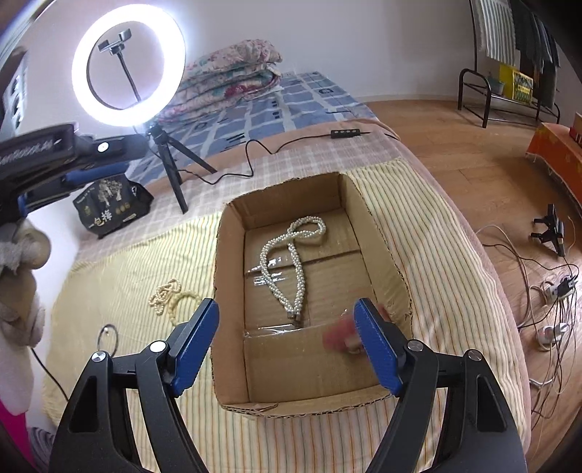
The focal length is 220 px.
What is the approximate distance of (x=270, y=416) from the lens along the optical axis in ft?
0.44

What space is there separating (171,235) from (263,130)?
43.8 cm

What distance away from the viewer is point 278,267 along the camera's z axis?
0.922ft

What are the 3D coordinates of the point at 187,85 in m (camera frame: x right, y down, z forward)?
(-0.484, -0.769, 0.825)

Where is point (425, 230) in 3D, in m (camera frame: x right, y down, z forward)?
(0.186, -0.016, 0.259)

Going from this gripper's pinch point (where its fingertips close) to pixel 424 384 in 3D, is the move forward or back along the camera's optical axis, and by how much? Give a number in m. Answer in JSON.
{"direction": "back", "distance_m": 0.080}

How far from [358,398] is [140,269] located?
16.10 inches

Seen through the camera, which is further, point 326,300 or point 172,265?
point 172,265

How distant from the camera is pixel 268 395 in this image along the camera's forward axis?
0.19 meters

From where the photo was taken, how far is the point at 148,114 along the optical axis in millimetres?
315

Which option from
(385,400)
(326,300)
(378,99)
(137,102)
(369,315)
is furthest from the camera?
(378,99)

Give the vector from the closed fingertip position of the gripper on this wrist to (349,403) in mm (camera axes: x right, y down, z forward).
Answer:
(46, 86, 4)

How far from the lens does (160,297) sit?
30.5cm

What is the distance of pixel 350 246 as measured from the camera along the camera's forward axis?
0.27m

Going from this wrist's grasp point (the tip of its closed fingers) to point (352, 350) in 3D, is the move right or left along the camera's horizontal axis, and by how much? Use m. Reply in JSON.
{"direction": "right", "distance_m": 0.064}

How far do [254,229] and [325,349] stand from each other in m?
0.20

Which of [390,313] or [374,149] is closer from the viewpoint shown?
[390,313]

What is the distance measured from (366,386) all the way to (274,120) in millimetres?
746

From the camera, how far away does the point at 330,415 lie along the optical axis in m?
0.17

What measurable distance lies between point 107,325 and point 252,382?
31.4 cm

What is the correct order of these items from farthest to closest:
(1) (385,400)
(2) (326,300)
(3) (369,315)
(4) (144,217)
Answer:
(4) (144,217), (2) (326,300), (1) (385,400), (3) (369,315)

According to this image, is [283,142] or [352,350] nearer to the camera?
[352,350]

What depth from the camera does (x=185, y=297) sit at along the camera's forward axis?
0.979 ft

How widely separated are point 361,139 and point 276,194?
0.27m

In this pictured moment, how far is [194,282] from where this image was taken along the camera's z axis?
310 mm

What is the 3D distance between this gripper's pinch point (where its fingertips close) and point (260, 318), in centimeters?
13.3

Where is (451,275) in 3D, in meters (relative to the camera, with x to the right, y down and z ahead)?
(0.201, 0.040, 0.215)
